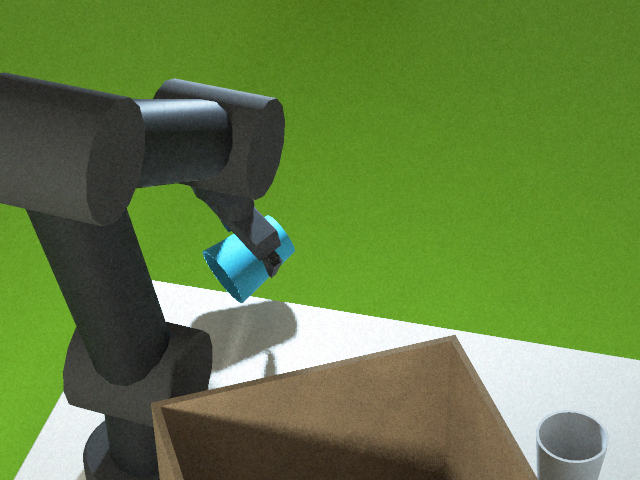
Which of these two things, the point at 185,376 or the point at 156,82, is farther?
the point at 156,82

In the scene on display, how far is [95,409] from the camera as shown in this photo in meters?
1.487

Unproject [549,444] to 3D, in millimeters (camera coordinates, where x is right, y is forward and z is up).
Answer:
(234, 1517, -209)

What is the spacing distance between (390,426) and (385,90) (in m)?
1.921

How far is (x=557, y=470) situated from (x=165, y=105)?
0.522 meters

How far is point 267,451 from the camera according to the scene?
1.444m

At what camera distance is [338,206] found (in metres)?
2.994

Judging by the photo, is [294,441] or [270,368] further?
[270,368]

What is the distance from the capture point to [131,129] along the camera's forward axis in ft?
4.010

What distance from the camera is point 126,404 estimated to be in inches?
57.45

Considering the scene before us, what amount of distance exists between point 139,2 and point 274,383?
239.9cm

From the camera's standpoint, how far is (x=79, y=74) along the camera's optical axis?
133.54 inches

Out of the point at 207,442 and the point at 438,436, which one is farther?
the point at 438,436

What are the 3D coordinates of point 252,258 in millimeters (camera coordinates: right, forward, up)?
(-79, 1732, -22)

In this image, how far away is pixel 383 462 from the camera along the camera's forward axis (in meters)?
1.506

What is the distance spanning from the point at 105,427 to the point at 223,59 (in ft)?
6.351

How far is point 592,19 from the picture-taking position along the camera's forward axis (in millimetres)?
3555
